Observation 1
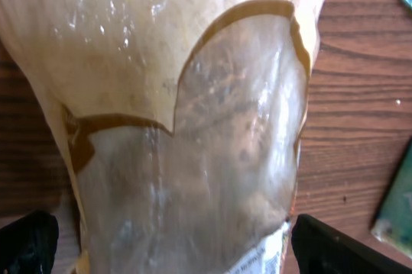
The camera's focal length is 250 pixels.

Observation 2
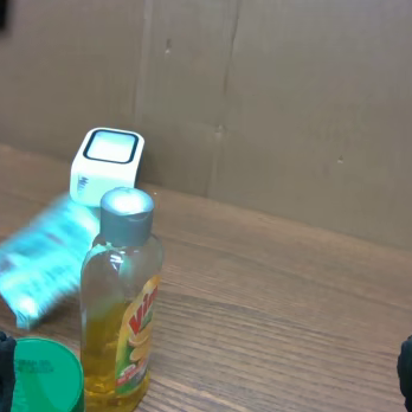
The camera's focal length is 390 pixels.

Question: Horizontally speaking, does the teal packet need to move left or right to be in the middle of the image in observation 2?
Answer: Right.

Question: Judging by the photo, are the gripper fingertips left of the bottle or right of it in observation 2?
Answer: Right.

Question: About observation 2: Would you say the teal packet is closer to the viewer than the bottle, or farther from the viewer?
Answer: Farther.

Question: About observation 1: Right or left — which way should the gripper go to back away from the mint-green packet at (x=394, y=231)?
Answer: Left.

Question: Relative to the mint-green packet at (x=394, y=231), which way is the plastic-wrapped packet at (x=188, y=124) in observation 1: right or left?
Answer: Left.

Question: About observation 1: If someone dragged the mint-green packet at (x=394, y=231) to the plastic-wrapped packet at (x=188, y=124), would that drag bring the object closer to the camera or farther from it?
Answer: Closer.

